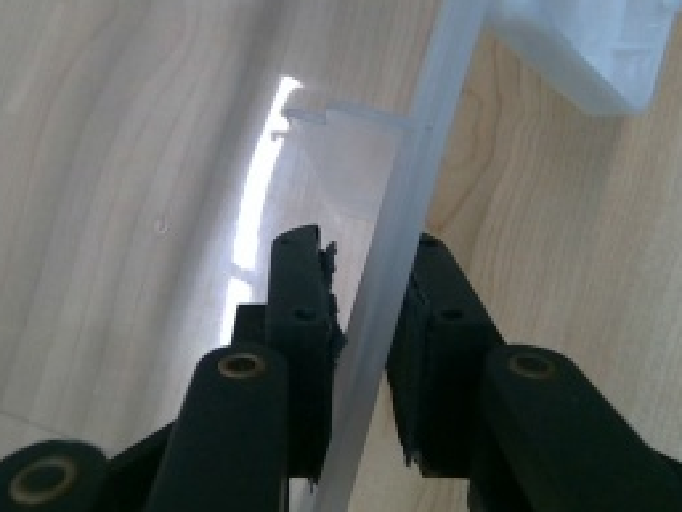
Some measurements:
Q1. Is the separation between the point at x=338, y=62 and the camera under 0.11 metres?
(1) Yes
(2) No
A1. 2

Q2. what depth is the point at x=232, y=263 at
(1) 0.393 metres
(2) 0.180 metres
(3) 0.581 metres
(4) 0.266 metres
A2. 2

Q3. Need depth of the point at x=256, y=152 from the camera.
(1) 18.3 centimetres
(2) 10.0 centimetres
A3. 1

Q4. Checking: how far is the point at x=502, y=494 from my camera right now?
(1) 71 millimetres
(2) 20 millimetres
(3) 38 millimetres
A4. 1

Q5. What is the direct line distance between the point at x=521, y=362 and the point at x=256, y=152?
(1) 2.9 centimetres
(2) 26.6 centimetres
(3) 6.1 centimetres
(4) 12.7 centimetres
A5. 4

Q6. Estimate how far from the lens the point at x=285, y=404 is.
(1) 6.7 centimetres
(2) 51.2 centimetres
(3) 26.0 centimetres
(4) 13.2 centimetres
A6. 1

